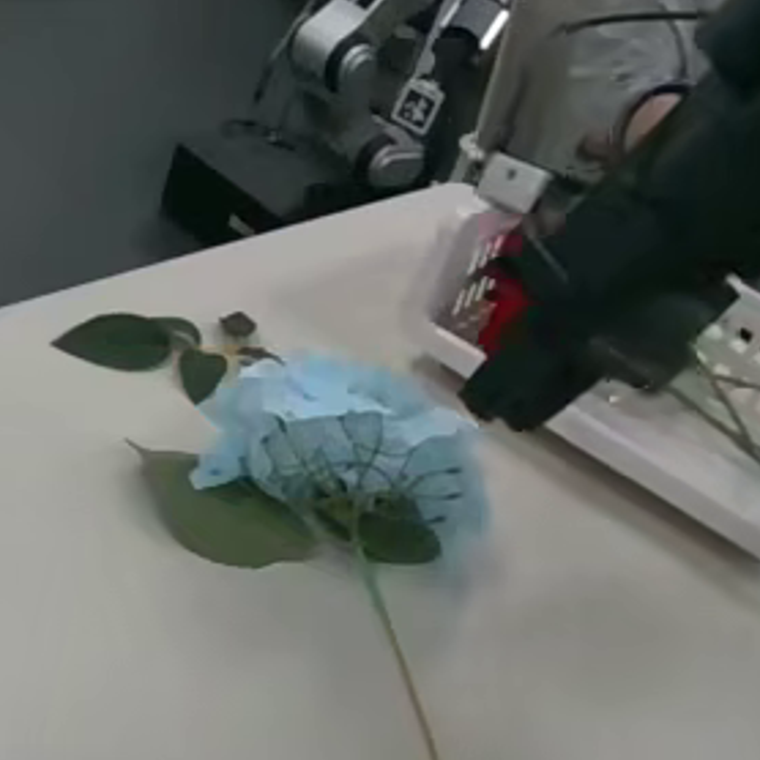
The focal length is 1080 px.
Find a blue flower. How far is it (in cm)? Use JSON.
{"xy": [307, 433], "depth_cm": 55.8}
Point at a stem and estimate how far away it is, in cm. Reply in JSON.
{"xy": [370, 572], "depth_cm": 59.6}
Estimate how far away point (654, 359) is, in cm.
49.3
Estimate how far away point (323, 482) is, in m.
0.585
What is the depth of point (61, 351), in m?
0.670
